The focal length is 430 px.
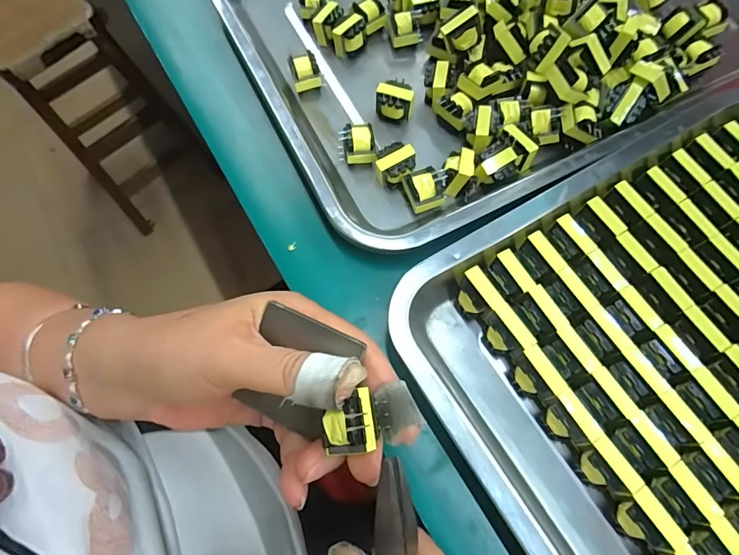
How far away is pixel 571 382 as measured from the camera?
0.204 m

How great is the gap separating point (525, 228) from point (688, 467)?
132 mm

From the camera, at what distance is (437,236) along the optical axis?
240mm

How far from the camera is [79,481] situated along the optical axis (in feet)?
0.667

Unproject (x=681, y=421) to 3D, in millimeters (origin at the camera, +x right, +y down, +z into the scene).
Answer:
(142, 66, 196)

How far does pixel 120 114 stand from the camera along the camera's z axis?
1256mm

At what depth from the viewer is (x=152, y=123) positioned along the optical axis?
3.536ft

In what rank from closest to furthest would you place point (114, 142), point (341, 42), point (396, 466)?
point (396, 466), point (341, 42), point (114, 142)

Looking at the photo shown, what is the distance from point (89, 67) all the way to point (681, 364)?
54.24 inches

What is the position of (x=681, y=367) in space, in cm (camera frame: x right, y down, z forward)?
(15.0, 4.3, 20.6)

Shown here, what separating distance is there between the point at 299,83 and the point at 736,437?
312 millimetres

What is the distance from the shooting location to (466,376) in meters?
0.225

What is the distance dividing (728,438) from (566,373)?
0.073 m

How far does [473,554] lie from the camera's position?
0.639 feet

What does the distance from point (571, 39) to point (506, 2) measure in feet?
0.163

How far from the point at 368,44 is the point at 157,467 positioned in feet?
1.097

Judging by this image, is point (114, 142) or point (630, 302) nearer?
point (630, 302)

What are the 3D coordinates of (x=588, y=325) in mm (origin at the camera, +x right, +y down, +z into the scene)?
(109, 24, 214)

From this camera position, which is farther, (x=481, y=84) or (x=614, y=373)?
(x=481, y=84)

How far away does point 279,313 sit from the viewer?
7.52 inches

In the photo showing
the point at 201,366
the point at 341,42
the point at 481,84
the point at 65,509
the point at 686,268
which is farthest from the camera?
the point at 341,42

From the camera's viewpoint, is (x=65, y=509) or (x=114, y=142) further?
(x=114, y=142)

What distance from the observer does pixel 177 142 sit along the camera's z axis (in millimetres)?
1123
